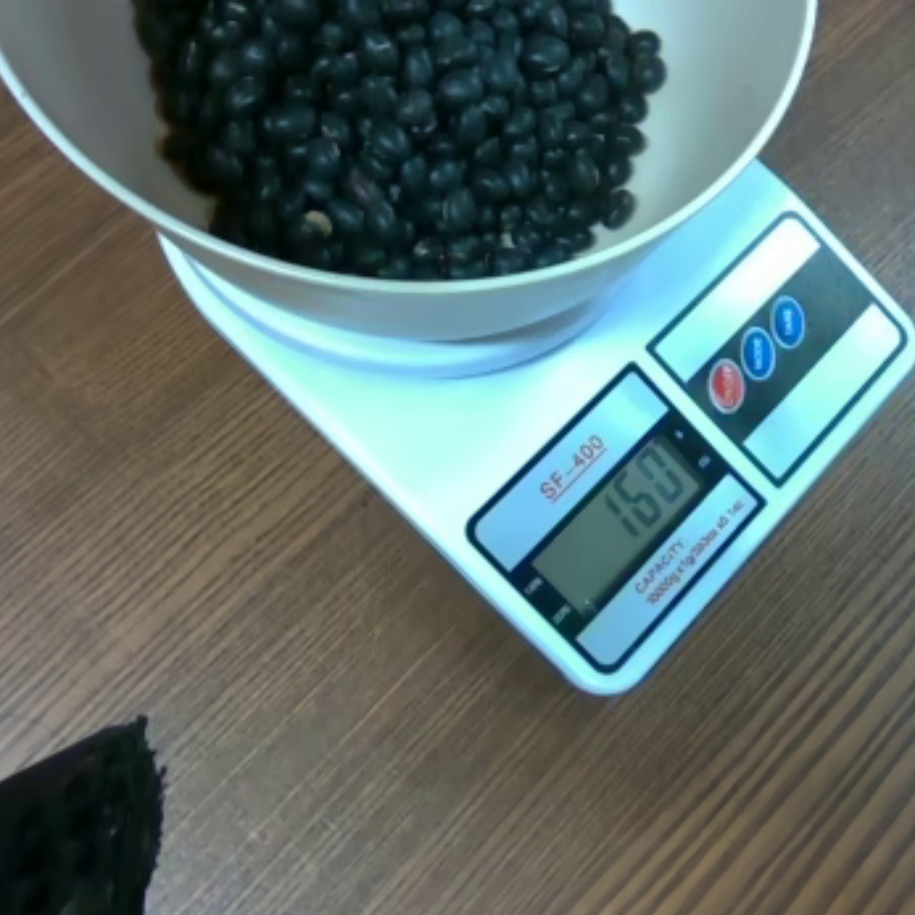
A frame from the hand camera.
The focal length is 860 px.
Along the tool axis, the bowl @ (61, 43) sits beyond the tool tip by one hundred thirty millimetres.
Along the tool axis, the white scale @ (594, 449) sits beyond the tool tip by one hundred forty-four millimetres.
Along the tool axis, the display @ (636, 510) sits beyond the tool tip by one hundred thirty-seven millimetres.
